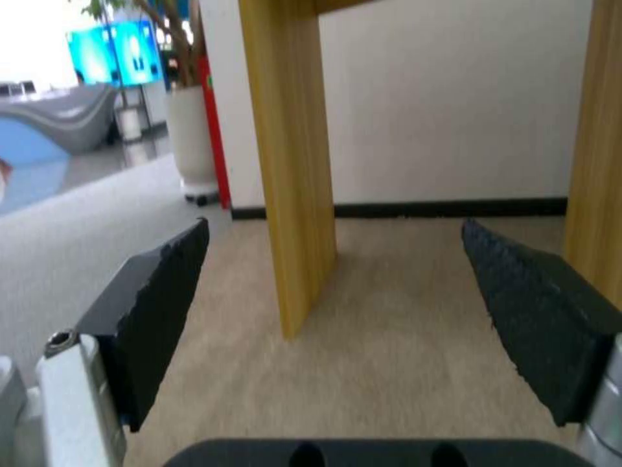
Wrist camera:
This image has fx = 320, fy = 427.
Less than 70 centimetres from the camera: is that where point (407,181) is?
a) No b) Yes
a) No

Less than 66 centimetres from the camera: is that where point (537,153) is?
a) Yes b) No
b) No

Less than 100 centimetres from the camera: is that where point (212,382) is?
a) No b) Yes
b) Yes

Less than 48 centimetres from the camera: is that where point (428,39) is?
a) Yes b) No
b) No

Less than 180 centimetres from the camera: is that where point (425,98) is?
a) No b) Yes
b) Yes

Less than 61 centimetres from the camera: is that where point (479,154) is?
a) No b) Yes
a) No

